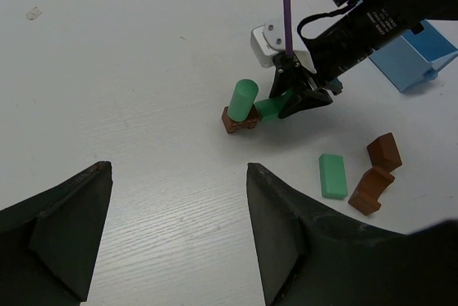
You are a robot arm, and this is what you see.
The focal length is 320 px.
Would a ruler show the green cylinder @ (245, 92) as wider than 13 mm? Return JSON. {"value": true}
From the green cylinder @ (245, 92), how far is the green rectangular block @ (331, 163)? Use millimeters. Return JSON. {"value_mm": 166}
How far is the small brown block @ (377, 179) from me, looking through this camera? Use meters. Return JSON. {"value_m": 0.437}
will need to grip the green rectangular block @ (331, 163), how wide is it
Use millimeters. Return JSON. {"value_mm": 34}
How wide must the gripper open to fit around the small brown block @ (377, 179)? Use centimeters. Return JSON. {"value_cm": 3.3}
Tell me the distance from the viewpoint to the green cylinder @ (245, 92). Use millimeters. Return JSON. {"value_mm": 404}
